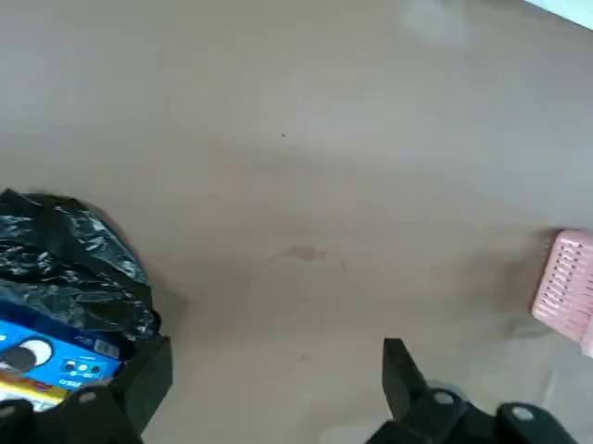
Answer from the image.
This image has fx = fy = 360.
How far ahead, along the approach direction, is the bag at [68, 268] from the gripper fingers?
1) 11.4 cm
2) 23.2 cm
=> 2)
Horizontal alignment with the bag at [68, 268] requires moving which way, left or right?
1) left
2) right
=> 1)
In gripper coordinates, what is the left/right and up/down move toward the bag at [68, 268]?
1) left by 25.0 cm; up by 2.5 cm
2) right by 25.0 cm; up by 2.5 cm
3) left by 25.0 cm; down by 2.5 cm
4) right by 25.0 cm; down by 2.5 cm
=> 3)
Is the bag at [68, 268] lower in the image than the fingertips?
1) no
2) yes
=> 1)
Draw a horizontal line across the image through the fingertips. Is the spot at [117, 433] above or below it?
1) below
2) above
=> 1)
